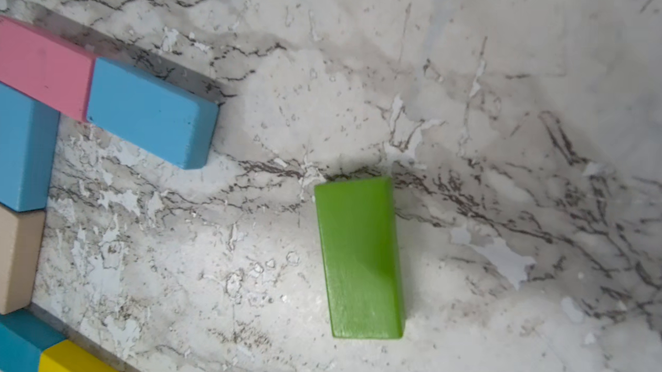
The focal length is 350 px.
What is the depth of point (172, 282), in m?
0.18
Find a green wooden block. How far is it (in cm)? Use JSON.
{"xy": [361, 256], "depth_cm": 13.8}
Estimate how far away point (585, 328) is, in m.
0.14
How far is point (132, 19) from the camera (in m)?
0.17
